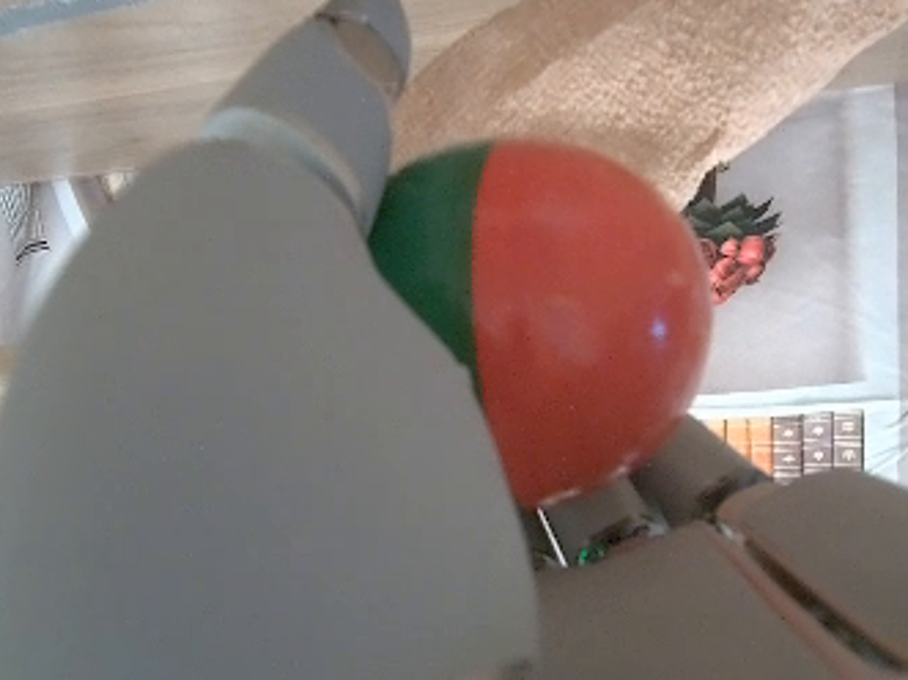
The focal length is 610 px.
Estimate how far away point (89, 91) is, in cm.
36.2
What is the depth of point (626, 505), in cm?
10.3
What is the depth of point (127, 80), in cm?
34.6
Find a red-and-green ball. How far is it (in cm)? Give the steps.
Pixel: (533, 245)
Opposite edges: (472, 147), (654, 450)
Apparent size = sqrt((654 - 472)^2 + (450 - 147)^2) = 353 px
Actual size ≈ 5.3 cm
Distance = focal length * actual size / apparent size = 610 * 5.3 / 353 = 9.2 cm
